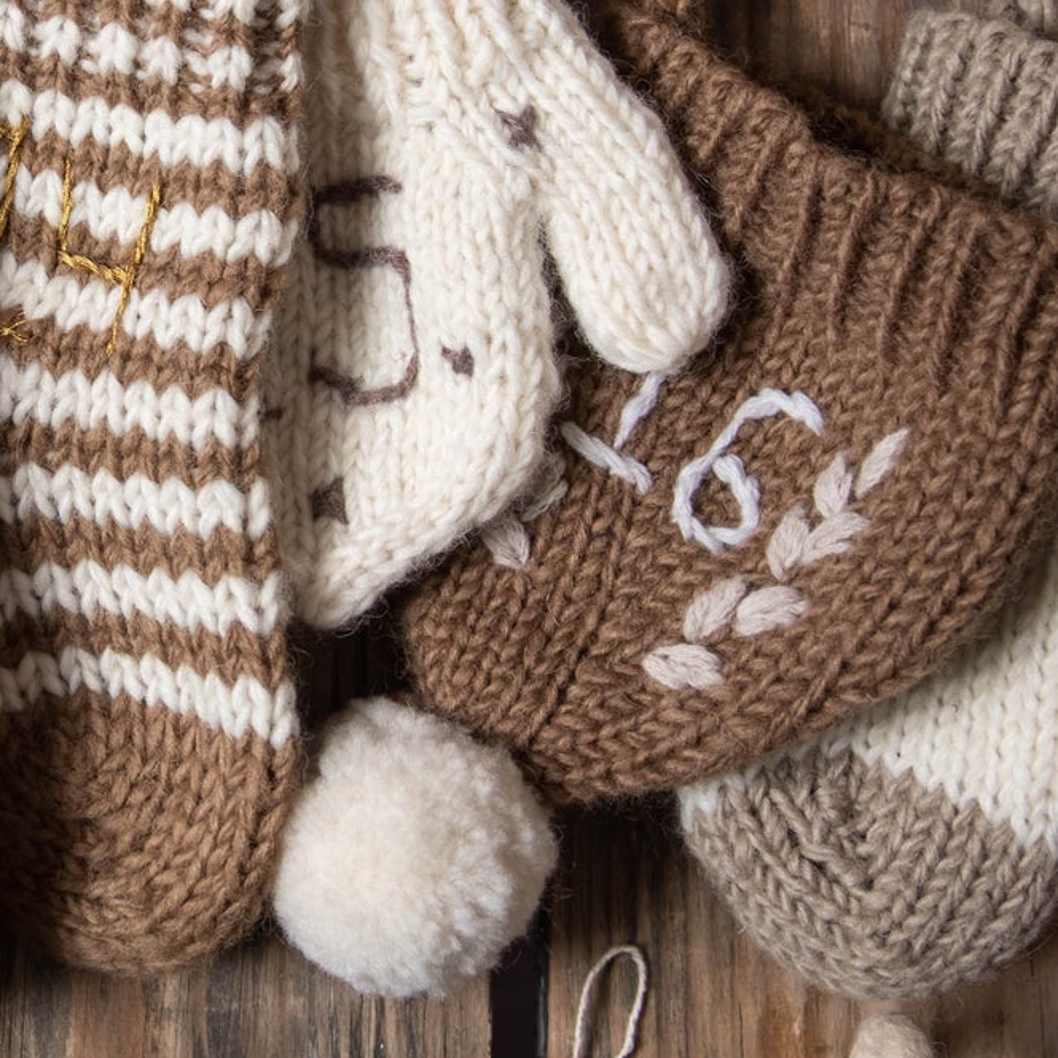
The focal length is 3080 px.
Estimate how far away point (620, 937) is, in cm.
46.1
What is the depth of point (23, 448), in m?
0.427
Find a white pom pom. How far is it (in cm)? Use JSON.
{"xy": [410, 853], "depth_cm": 41.5}
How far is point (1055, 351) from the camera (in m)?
0.416
